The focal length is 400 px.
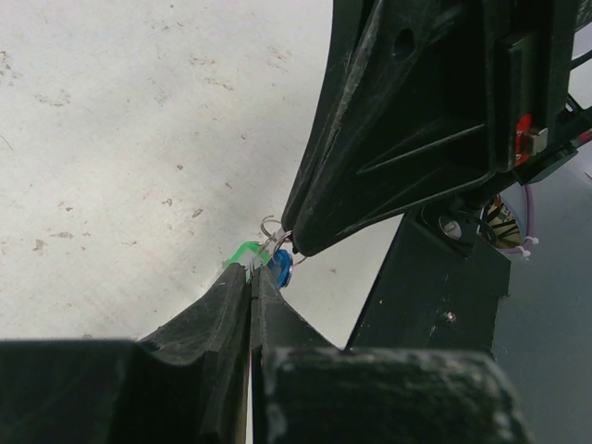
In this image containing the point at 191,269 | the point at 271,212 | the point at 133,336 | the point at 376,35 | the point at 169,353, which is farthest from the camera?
the point at 271,212

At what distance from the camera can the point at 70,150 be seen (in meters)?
0.288

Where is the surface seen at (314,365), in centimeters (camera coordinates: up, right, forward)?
(-1.2, 0.1, 3.2)

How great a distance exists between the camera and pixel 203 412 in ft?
0.181

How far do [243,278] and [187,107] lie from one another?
281mm

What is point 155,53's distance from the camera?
38.1 centimetres

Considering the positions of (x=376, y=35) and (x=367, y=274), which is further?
(x=367, y=274)

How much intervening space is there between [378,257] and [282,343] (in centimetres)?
31.7

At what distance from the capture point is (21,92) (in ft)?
0.957

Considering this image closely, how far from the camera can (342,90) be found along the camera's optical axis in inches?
5.66

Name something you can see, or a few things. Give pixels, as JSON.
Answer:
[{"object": "blue key", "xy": [278, 266]}]

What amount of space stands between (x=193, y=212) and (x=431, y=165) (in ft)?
0.665

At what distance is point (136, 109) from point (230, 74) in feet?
0.398

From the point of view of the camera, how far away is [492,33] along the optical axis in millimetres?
126

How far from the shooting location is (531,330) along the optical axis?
17.05 inches

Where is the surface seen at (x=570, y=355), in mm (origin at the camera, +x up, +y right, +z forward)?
(-142, 290, 442)

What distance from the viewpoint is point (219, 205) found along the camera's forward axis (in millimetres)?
326

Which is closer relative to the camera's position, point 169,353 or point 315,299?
point 169,353
